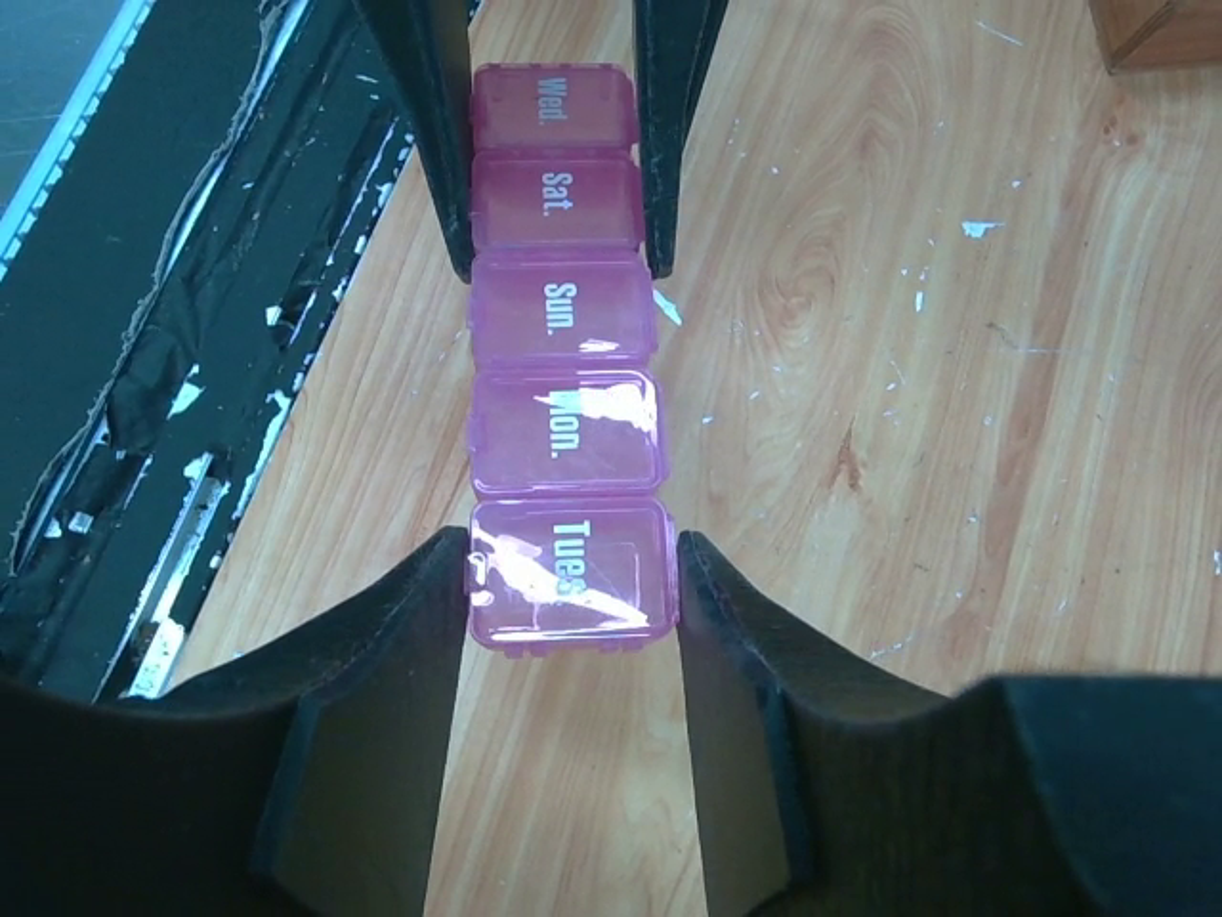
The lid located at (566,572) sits 5.5 inches from the camera.
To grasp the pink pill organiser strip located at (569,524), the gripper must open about 1.4 inches.
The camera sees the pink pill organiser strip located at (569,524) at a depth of 5.6 inches.
